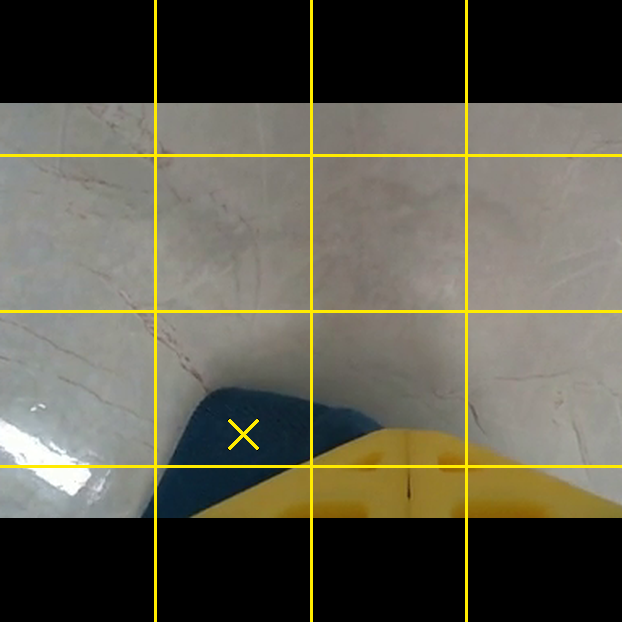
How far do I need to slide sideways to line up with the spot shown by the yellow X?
left 29 millimetres

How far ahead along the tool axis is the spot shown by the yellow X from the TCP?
15 millimetres

